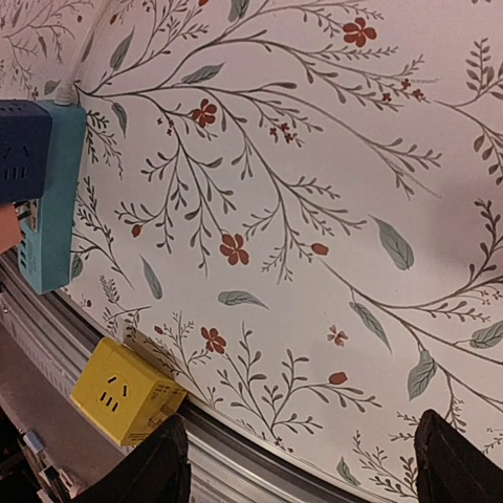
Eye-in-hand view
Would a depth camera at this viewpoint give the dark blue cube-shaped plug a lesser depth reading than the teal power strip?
Yes

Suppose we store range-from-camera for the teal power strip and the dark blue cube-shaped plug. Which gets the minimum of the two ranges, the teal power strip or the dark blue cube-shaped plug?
The dark blue cube-shaped plug

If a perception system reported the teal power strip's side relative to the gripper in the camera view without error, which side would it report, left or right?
Left

